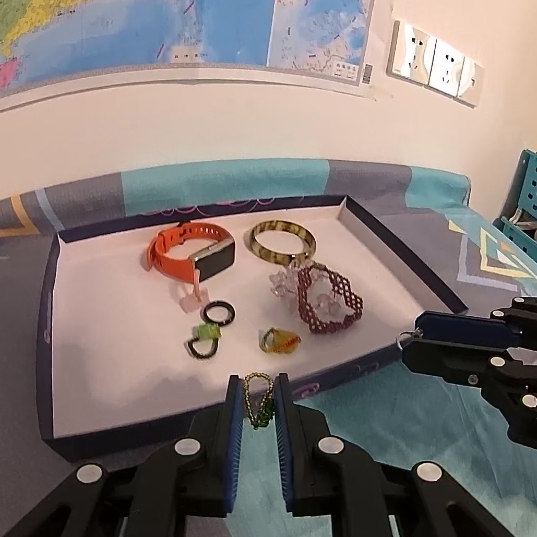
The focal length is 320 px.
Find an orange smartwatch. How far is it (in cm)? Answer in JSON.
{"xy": [216, 258], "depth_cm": 24.3}
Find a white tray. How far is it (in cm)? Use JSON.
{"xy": [123, 366], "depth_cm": 18.5}
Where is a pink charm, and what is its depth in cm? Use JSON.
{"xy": [199, 298], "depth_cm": 21.8}
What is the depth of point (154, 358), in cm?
19.2
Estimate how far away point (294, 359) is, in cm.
20.6
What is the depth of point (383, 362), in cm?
19.7
